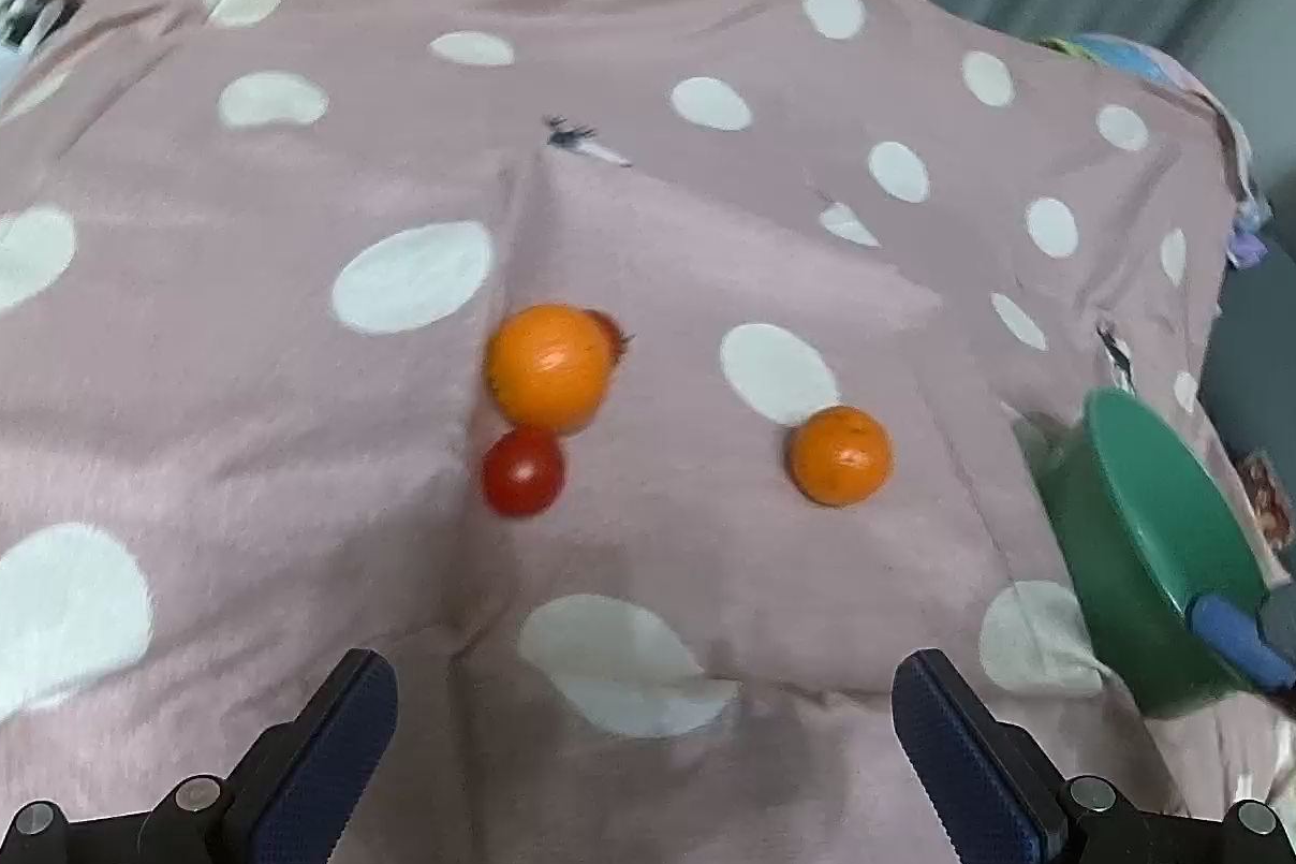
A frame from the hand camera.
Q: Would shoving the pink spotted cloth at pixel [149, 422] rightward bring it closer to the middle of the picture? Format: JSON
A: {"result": "yes"}
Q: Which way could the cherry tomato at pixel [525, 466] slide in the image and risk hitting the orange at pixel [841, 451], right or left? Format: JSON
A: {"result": "right"}
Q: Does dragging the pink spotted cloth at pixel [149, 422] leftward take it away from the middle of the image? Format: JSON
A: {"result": "yes"}
